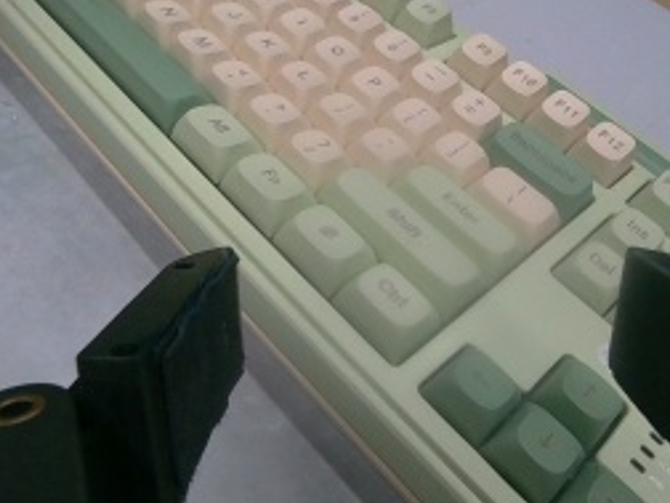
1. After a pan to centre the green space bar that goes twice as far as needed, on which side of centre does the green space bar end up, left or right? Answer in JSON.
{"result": "right"}
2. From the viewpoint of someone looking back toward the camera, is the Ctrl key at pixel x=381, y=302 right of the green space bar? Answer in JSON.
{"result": "no"}
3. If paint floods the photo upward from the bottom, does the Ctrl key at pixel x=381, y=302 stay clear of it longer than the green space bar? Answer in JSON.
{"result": "no"}
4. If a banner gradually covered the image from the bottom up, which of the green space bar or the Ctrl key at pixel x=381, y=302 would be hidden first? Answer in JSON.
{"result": "the Ctrl key"}
